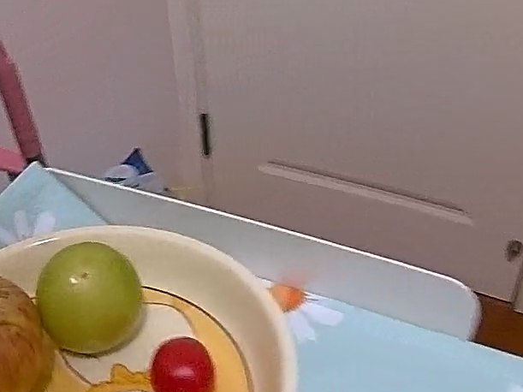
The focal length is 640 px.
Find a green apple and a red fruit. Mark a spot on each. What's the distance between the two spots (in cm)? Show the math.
Green apple: pixel (88, 283), depth ≈ 29.0 cm
Red fruit: pixel (183, 368), depth ≈ 28.1 cm
Gap in the image plane ≈ 5.8 cm
Depth gap = 29.0 − 28.1 = 0.9 cm
Distance = √(gap in the image plane² + depth gap²) = √(5.8² + 0.9²) = 5.9 cm
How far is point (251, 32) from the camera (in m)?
1.219
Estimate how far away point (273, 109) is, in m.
1.317
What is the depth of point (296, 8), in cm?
113.6
